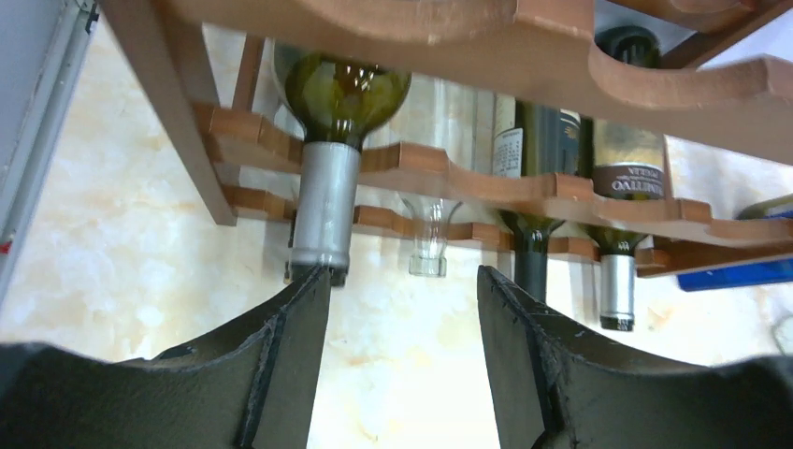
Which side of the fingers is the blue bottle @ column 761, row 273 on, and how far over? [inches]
To be in line with the blue bottle @ column 761, row 273, the fingertips should slide 12.8 inches right.
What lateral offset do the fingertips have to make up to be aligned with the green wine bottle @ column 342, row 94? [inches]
Seen from the wrist camera, the green wine bottle @ column 342, row 94 is offset from the fingertips by 1.1 inches left.
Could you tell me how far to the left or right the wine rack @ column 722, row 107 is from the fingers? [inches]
The left-right offset of the wine rack @ column 722, row 107 with respect to the end effector is 4.4 inches right.
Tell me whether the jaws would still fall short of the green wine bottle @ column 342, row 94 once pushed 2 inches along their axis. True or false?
True
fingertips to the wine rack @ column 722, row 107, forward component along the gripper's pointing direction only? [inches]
Ignoring sideways offset, the wine rack @ column 722, row 107 is ahead of the fingertips along the tool axis by 1.6 inches.
